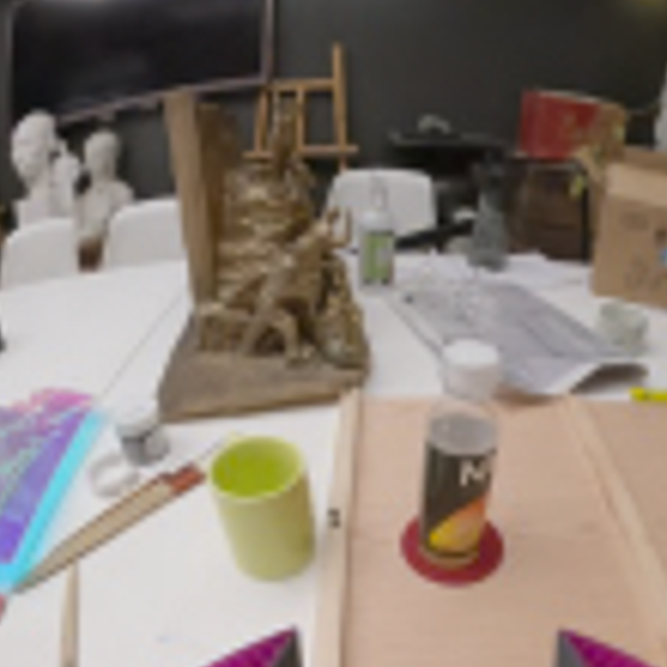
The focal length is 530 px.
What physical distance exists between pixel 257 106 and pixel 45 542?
2.31m

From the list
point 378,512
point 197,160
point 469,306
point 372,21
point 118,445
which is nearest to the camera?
point 378,512

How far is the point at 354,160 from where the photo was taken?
8.129 ft

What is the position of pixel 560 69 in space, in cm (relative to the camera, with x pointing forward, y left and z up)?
(224.7, -103.6, 139.0)

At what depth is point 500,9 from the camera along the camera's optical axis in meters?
2.15

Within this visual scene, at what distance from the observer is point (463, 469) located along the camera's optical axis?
364mm

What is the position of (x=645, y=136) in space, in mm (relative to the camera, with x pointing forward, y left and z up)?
(2357, -1581, 1158)

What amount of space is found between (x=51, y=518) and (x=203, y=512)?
17.7 cm

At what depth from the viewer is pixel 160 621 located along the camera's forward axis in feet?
1.22

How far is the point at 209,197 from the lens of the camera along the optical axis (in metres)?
0.69

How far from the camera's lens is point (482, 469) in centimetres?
36.6

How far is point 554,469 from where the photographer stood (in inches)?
20.07

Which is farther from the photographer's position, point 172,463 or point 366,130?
point 366,130

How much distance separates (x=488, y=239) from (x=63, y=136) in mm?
2450

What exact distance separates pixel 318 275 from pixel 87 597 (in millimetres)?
538

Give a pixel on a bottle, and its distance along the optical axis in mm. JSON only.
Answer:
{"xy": [457, 494], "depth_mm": 373}

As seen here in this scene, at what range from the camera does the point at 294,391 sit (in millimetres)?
627

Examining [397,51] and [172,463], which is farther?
[397,51]
